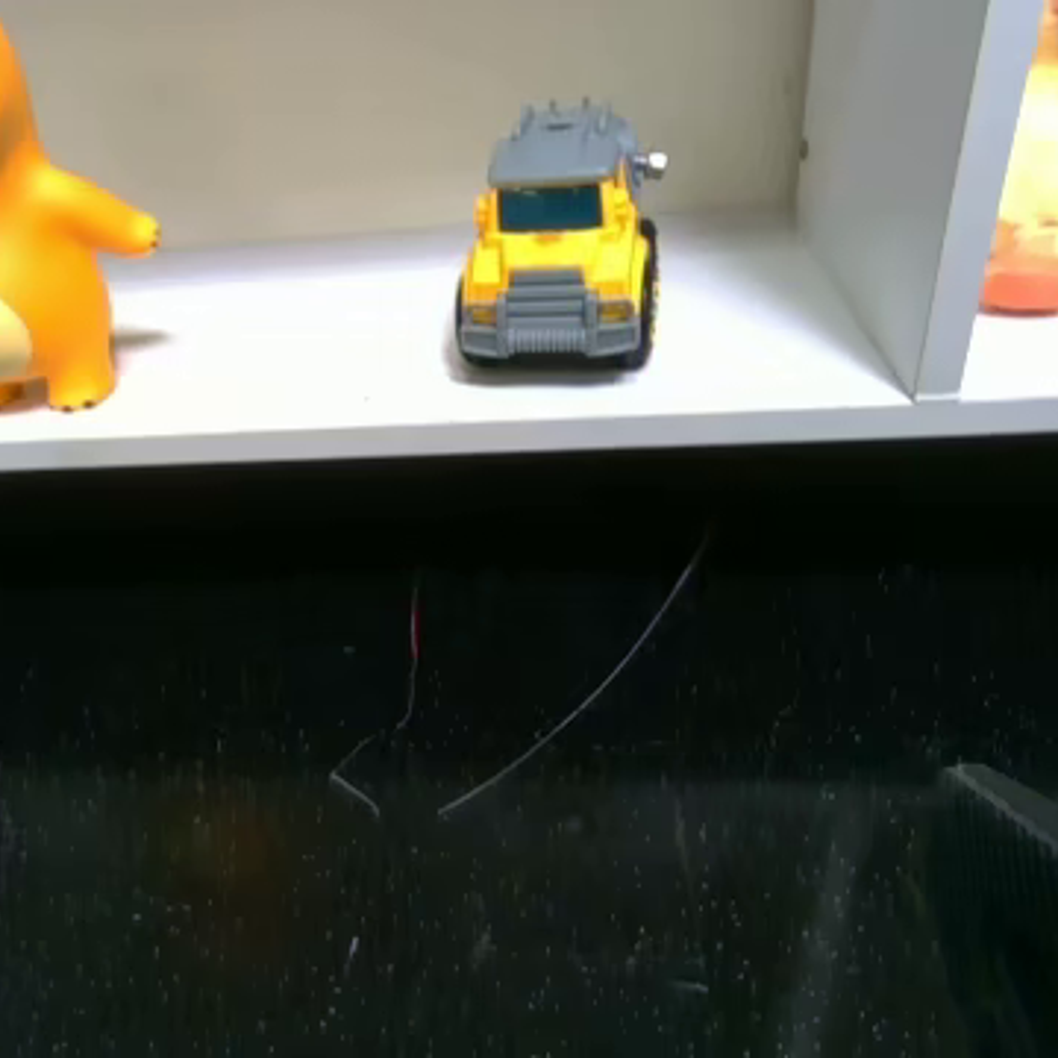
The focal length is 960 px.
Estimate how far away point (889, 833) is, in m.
0.268
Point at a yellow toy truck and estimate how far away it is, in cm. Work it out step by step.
Position in the image: (553, 307)
Edge pixels: (553, 361), (569, 109)
Size in the image = √((569 − 553)² + (361 − 109)²) = 253 px
Physical size ≈ 8.1 cm
Depth = focal length × physical size / size in the image = 960 × 8.1 / 253 = 30.7 cm
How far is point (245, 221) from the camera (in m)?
0.472
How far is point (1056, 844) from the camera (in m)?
0.078
